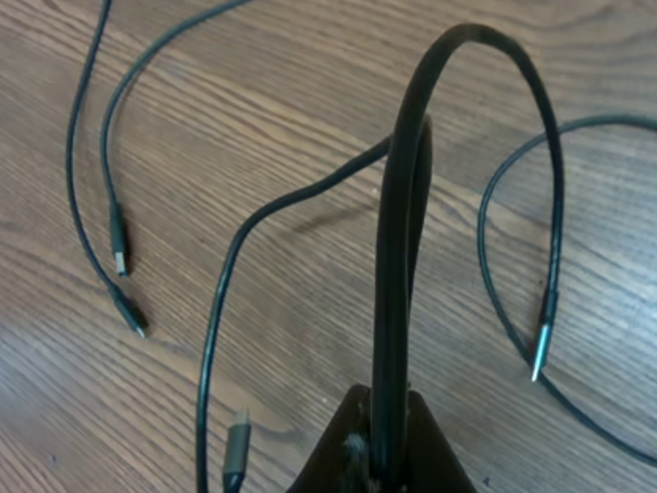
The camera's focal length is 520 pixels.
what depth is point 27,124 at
It's roughly 16.4 inches from the lens.

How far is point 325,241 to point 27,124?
Approximately 10.5 inches.

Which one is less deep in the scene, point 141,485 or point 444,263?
That would be point 444,263.

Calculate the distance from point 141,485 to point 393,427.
Looks like 12.2 inches.

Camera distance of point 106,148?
15.0 inches.

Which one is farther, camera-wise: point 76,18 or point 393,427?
Farther: point 76,18

